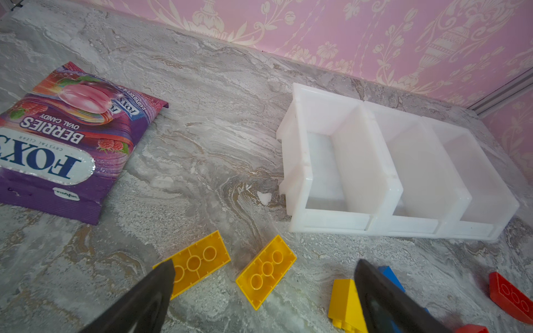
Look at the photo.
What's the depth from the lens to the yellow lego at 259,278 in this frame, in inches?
Approximately 7.6 in
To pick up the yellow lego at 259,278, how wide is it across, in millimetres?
Approximately 35 mm
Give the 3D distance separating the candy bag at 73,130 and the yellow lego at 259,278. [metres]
Approximately 0.242 m
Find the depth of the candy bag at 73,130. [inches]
Approximately 7.7 in
